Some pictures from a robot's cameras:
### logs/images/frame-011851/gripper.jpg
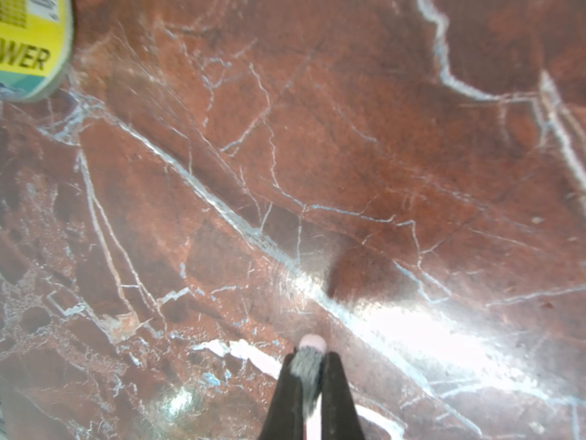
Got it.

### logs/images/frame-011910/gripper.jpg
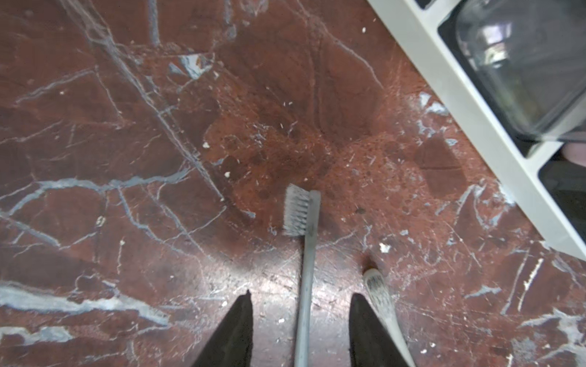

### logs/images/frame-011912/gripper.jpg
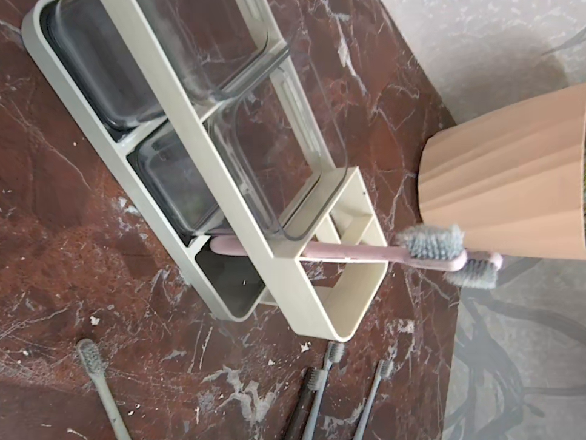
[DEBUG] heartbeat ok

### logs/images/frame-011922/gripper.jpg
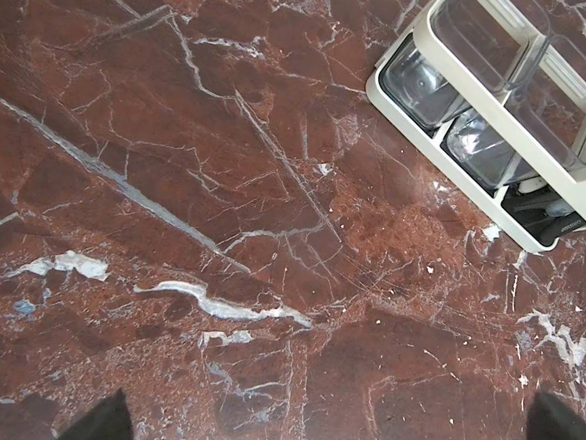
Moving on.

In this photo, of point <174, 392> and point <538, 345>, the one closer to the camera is point <174, 392>.
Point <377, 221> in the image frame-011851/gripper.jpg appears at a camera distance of 100 millimetres.
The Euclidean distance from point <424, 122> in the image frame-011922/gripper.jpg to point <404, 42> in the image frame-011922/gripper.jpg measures 68 millimetres.
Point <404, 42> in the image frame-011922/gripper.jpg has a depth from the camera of 328 millimetres.
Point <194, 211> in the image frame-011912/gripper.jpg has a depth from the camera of 271 millimetres.
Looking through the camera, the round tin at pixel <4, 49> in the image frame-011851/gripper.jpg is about 110 millimetres away.
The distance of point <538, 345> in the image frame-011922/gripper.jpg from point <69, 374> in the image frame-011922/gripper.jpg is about 377 millimetres.
